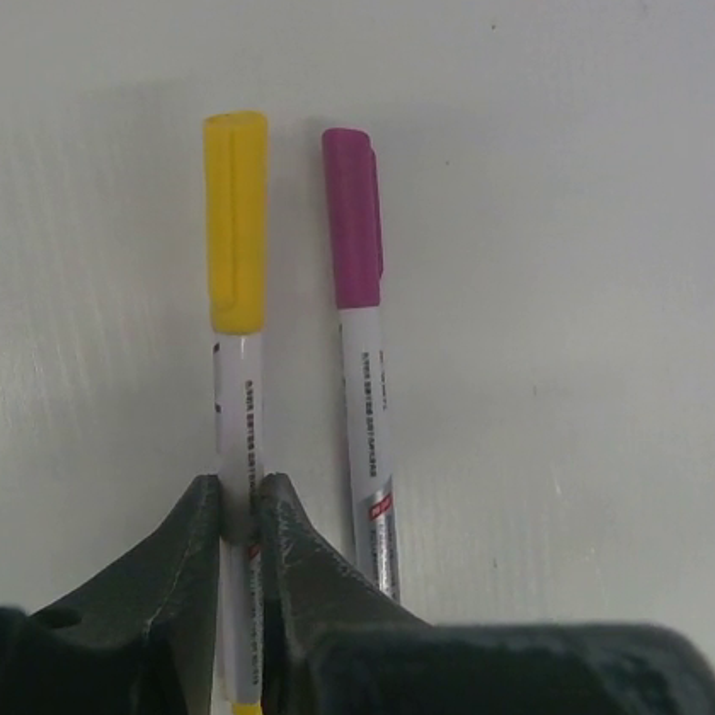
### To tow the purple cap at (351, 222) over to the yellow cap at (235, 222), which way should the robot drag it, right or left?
Left

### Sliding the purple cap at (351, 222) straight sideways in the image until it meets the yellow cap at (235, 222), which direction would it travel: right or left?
Left

